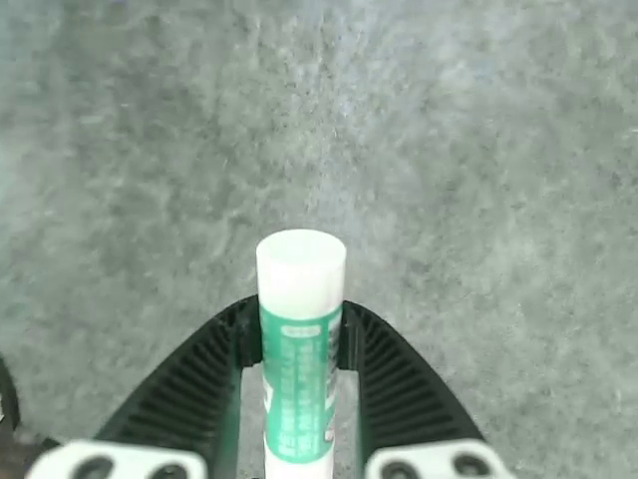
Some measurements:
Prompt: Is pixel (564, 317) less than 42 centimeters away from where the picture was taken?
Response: yes

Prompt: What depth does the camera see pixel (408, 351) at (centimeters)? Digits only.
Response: 10.9

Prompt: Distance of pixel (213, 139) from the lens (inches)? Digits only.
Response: 7.3

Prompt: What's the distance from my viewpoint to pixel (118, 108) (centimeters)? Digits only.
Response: 17.9

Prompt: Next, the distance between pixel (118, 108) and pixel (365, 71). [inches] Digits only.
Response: 3.9

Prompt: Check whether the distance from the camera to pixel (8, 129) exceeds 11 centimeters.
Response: yes

